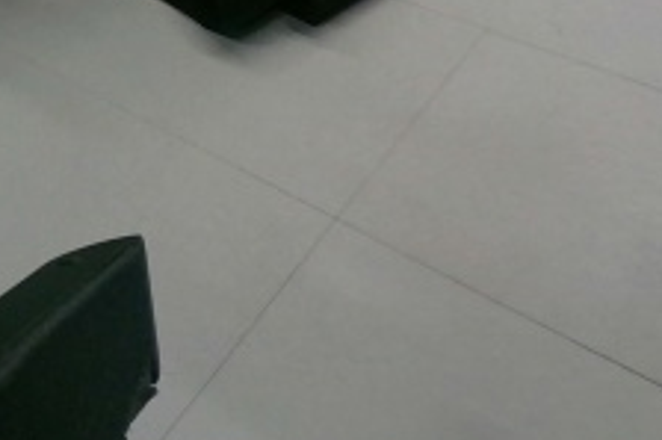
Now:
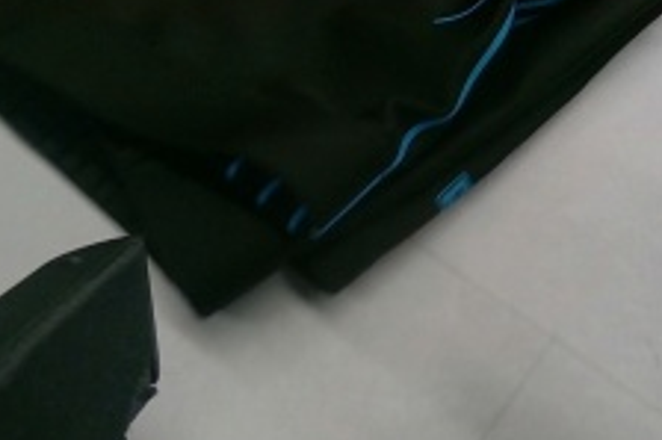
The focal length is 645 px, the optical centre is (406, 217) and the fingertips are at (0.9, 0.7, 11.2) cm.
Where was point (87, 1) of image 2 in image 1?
out of view
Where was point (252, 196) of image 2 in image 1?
out of view
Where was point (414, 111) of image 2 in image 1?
out of view
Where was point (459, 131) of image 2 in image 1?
out of view
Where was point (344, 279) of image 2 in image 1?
[324, 15]
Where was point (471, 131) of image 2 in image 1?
out of view
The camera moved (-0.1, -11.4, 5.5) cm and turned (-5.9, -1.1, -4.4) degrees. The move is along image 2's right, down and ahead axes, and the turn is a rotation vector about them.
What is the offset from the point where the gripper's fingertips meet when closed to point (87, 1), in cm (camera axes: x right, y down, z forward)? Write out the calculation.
Same point in image 1: out of view, so can't triangulate
Depth by eye: about 17.7 cm
Right of the camera: about -8.9 cm
Down from the camera: about -6.0 cm
Offset = (right, down, depth) - fingertips = (-8.9, -6.0, 17.7) - (0.9, 0.7, 11.2) = (-9.8, -6.7, 6.5) cm
Between the fingers? no
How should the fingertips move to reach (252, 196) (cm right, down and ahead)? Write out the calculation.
Same point in image 1: out of view, so can't triangulate
Depth by eye: about 14.9 cm
Right of the camera = (x - centre x) * depth / focal length = (252 - 406) * 14.9 / 645 = -3.6 cm
Down from the camera = (y - centre y) * depth / focal length = (196 - 217) * 14.9 / 645 = -0.5 cm
Offset = (right, down, depth) - fingertips = (-3.6, -0.5, 14.9) - (0.9, 0.7, 11.2) = (-4.5, -1.2, 3.7) cm
Between the fingers? no
